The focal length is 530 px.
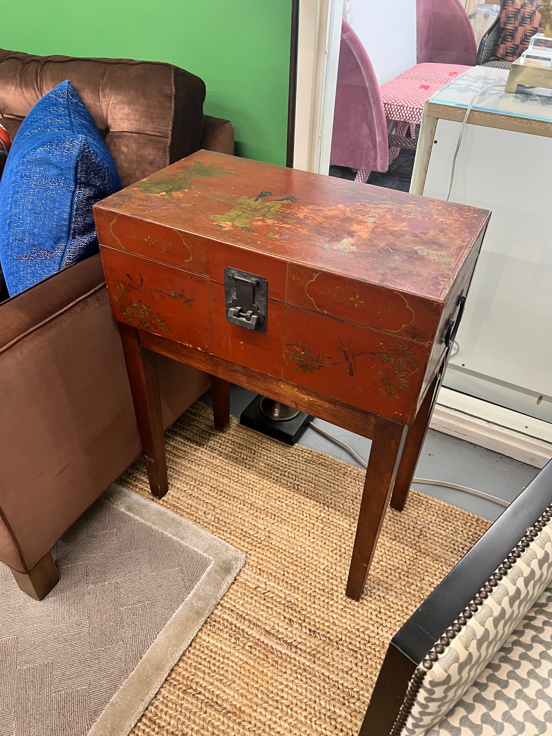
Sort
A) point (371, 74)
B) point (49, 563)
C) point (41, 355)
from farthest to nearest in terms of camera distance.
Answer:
point (371, 74) → point (49, 563) → point (41, 355)

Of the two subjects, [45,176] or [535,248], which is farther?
[535,248]

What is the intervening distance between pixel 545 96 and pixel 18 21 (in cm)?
143

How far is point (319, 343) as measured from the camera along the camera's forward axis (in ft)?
2.53

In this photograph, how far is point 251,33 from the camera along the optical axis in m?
1.18

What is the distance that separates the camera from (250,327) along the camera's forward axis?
2.62 ft

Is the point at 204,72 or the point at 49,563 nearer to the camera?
the point at 49,563

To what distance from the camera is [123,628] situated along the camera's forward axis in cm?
104

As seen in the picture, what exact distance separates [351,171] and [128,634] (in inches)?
47.0

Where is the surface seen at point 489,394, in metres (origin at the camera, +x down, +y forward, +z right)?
(0.07, 1.47, 0.59)

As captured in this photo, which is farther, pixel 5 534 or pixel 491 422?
pixel 491 422

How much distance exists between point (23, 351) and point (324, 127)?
0.85 m

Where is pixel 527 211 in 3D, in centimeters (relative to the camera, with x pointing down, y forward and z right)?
(-34, 115, 55)

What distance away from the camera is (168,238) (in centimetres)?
81

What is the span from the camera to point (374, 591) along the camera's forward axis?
1.11 meters

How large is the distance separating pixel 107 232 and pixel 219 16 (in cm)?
68

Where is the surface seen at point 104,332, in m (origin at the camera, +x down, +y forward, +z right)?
(-0.07, 1.00, -0.32)

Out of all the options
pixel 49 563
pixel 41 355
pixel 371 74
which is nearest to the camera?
pixel 41 355

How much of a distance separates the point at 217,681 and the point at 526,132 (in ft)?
3.96

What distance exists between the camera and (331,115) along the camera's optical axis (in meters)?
1.26

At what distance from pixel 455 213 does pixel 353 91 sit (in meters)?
0.62

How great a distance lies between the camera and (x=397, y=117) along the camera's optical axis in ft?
4.25

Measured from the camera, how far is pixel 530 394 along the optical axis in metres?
1.41
